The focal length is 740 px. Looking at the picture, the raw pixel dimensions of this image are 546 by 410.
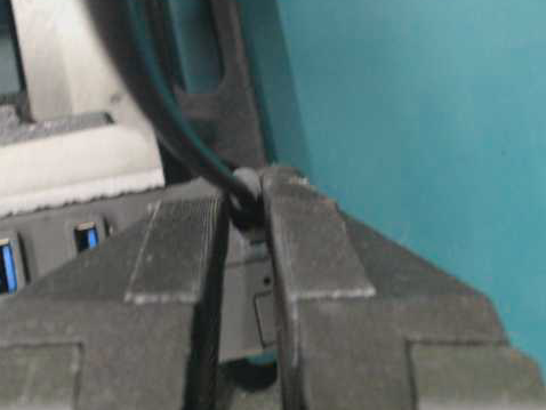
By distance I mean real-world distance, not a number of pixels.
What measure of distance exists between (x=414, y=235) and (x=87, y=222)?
11.0 centimetres

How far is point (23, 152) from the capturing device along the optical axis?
18.1 centimetres

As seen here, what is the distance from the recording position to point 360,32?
0.806 ft

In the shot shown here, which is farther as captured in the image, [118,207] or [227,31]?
[227,31]

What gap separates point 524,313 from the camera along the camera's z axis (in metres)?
0.243

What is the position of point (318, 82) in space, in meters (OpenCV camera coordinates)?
(0.015, -0.040, 0.243)

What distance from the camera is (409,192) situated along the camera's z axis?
24.3 cm

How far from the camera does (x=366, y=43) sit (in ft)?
0.806

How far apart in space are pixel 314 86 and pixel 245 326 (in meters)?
0.095

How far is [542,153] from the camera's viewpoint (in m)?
0.247

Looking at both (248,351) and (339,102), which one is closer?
(248,351)

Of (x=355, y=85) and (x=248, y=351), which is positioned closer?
(x=248, y=351)

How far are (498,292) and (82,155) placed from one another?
0.461 ft

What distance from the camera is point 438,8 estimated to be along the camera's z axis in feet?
0.815

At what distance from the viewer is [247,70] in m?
0.232

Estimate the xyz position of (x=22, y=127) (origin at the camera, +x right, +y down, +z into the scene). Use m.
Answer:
(-0.064, -0.020, 0.187)
